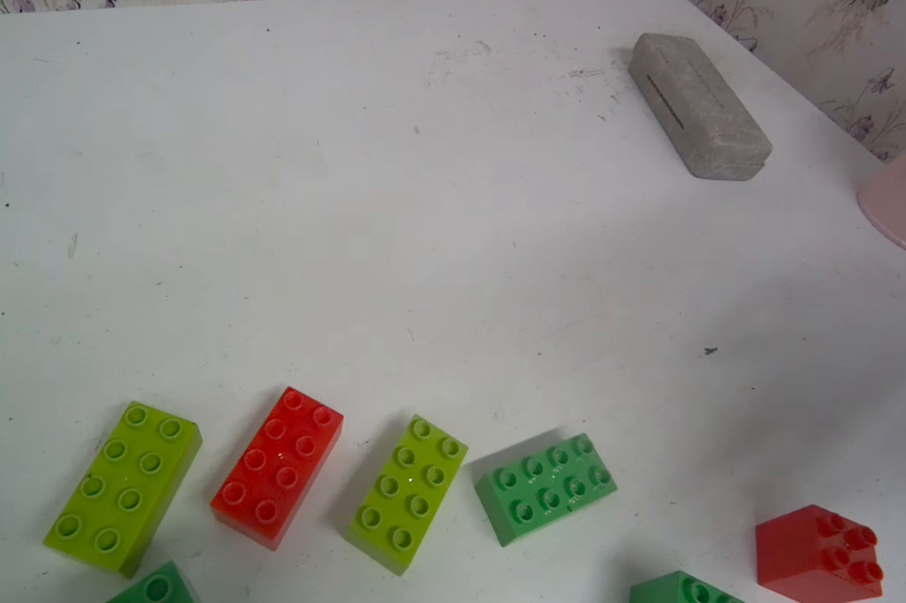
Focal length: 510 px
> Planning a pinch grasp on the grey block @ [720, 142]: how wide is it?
About 7.1 centimeters
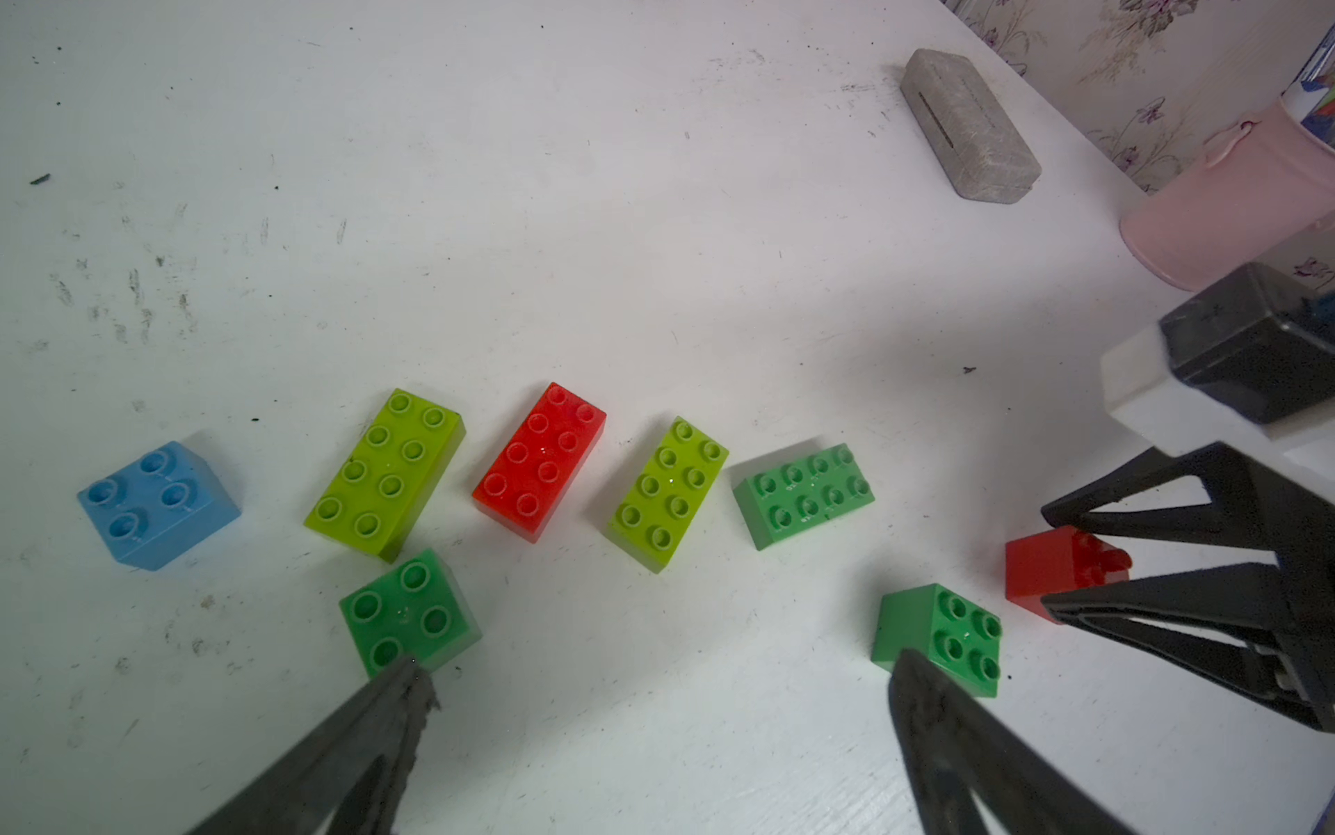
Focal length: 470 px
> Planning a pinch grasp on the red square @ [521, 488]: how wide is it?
About 3.2 centimeters
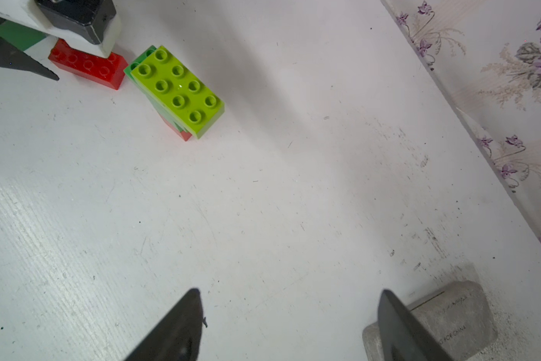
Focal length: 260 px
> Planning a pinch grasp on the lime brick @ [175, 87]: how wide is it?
About 3.3 centimeters
